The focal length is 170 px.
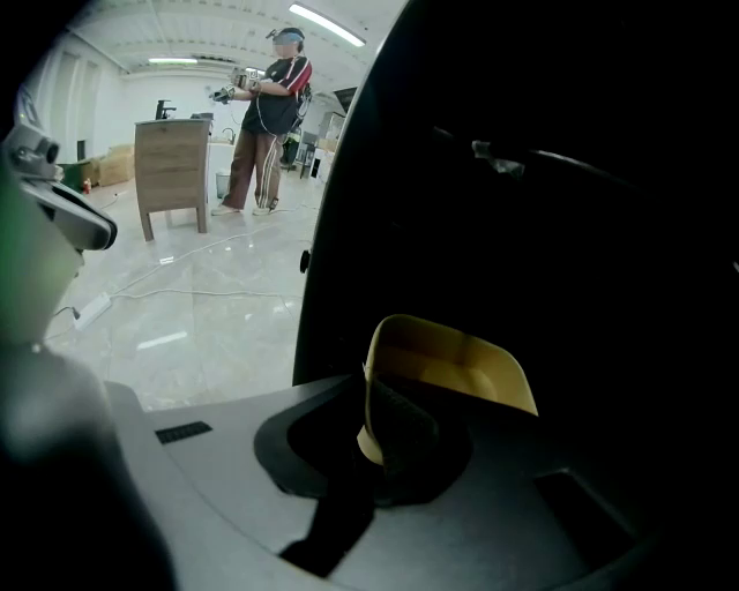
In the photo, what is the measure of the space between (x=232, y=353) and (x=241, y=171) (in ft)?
5.371

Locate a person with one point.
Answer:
(268,117)

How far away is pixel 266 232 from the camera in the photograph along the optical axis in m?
1.205

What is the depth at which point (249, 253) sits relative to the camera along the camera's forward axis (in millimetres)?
952

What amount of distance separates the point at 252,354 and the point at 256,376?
0.087 metres

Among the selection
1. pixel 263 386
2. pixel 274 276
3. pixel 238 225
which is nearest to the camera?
pixel 263 386

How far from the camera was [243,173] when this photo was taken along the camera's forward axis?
1208 millimetres

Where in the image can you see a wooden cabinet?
(173, 163)

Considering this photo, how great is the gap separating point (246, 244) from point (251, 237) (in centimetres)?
10.6

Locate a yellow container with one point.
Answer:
[456,371]

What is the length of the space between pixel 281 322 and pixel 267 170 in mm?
1510

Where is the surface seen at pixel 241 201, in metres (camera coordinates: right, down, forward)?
(-1.247, -0.875, 1.357)

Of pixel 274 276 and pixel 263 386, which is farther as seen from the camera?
pixel 274 276

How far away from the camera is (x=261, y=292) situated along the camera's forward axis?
30.17 inches

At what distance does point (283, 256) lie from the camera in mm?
1045

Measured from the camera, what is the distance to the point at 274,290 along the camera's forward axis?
2.645 feet

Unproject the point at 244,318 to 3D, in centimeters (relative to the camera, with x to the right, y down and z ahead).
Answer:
(-52.7, 11.2, 63.2)

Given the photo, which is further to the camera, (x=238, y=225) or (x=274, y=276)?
(x=238, y=225)

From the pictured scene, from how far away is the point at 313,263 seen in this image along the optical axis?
133 mm

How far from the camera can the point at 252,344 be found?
568mm

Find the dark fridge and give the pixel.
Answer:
(554, 231)
